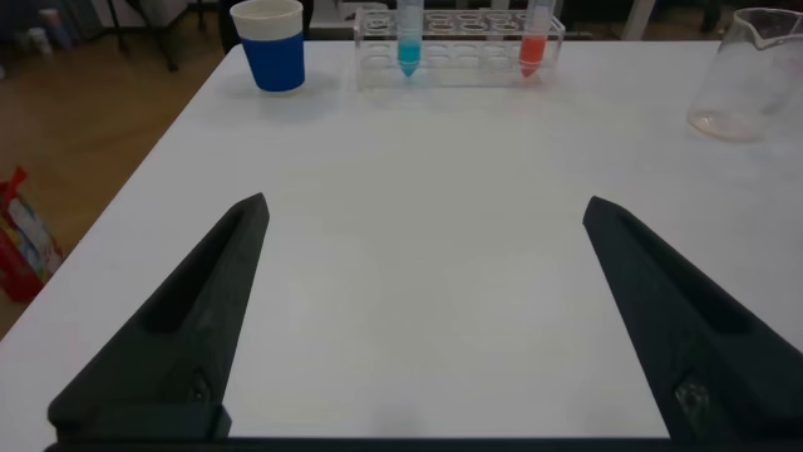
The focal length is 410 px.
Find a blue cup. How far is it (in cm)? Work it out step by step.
Pixel: (269, 23)
Opposite edges: (244, 47), (303, 45)
Size in the image = √((303 − 244)² + (47 − 45)²) = 59 px
Actual size ≈ 6.5 cm
Distance from the camera = focal length × actual size / size in the image = 410 × 6.5 / 59 = 45.2 cm
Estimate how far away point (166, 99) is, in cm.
201.8
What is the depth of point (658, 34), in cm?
270.5
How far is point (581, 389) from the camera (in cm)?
23.1
